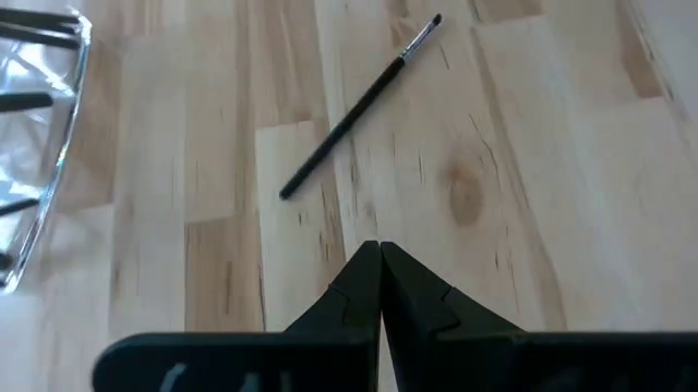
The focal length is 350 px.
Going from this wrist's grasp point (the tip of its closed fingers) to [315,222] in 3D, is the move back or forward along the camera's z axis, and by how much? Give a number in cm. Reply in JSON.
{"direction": "forward", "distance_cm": 7.8}

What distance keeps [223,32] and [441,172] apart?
167mm

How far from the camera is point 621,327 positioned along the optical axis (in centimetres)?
15.7

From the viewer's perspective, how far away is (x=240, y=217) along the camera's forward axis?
0.634ft

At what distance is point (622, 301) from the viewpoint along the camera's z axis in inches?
6.28

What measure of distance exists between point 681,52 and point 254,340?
257 mm

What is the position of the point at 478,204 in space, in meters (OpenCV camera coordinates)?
(0.064, 0.002, 0.179)

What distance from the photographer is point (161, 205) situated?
201mm

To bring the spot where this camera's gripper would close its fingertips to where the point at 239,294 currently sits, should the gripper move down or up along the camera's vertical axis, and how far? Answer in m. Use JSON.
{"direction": "down", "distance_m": 0.030}

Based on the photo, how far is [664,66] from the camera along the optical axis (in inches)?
7.33

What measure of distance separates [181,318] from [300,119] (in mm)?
125

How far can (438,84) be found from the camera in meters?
0.200

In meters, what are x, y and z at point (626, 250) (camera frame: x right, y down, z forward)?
(0.130, 0.024, 0.165)

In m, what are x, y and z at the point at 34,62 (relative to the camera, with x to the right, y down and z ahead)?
(-0.211, -0.091, 0.233)

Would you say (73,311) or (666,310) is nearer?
(666,310)

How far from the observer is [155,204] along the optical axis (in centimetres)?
20.2

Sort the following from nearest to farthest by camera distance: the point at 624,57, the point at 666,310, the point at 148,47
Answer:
the point at 666,310
the point at 624,57
the point at 148,47

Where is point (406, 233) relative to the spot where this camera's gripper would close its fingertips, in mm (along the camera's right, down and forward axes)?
(18, -2, 70)

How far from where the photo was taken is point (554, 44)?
198mm

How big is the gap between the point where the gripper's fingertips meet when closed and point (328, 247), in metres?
0.077

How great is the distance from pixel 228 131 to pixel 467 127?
137mm

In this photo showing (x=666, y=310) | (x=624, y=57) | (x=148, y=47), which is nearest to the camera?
(x=666, y=310)

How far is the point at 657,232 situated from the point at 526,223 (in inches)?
2.32

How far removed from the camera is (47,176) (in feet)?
0.704

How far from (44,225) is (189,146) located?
0.098 m

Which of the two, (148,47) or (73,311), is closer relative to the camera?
(73,311)
